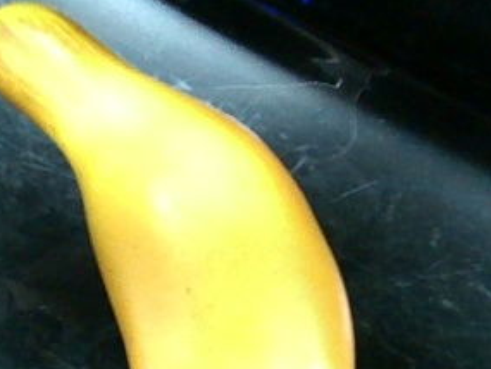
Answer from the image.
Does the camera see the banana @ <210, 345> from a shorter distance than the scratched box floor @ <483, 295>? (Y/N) Y.
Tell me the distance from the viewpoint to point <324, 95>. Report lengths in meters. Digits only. 0.127
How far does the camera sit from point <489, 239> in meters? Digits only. 0.131
